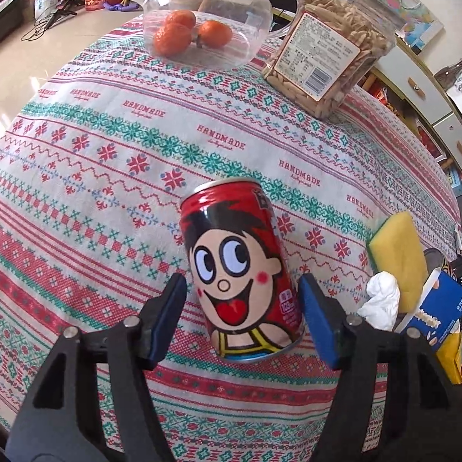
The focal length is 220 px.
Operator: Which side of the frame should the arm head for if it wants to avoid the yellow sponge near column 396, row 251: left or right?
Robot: left
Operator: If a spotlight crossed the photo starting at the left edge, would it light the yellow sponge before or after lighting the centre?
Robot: after
